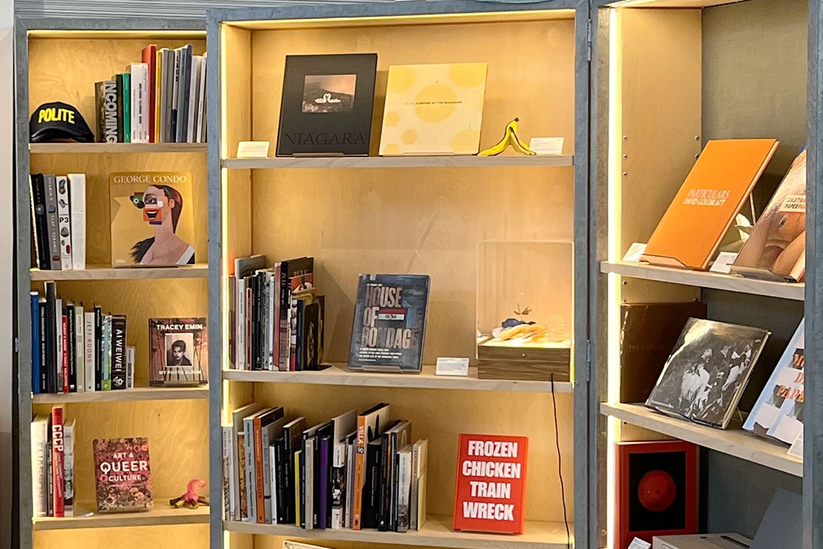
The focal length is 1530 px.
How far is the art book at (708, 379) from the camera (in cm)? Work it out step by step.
Edges: (730, 323), (686, 419)
True span: about 27.8 cm
Span in the image = sqrt((730 - 686)^2 + (419 - 323)^2) = 106 px
Distance from the camera = focal length * true span / span in the image = 1530 * 27.8 / 106 = 401.3 cm
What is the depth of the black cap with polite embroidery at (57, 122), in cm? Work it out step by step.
Edges: (28, 135), (94, 135)
True span: about 22.2 cm
Span in the image = 94 - 28 = 66 px
Distance from the camera = focal length * true span / span in the image = 1530 * 22.2 / 66 = 514.6 cm
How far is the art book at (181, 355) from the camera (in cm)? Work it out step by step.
Edges: (177, 317), (177, 385)
True span: about 23.7 cm
Span in the image = 385 - 317 = 68 px
Distance from the camera = focal length * true span / span in the image = 1530 * 23.7 / 68 = 533.2 cm
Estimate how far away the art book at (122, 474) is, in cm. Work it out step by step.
Edges: (122, 438), (122, 512)
True span: about 25.9 cm
Span in the image = 512 - 438 = 74 px
Distance from the camera = focal length * true span / span in the image = 1530 * 25.9 / 74 = 535.5 cm
